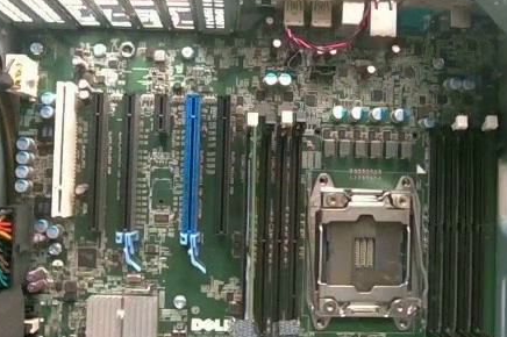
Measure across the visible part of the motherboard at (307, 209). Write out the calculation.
Actual size ≈ 30.6 cm
Opposite edges: (33, 208), (491, 211)
Size in pixels = √((491 − 33)² + (211 − 208)²) = 458 px
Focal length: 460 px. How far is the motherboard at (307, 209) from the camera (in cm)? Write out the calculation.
Distance = focal length × actual size / size in pixels = 460 × 30.6 / 458 = 30.7 cm
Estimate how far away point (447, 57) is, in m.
0.313
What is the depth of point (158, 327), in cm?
30.0
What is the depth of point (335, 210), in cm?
29.8
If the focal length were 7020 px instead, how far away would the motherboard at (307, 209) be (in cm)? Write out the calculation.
Distance = focal length × actual size / size in pixels = 7020 × 30.6 / 458 = 469.0 cm
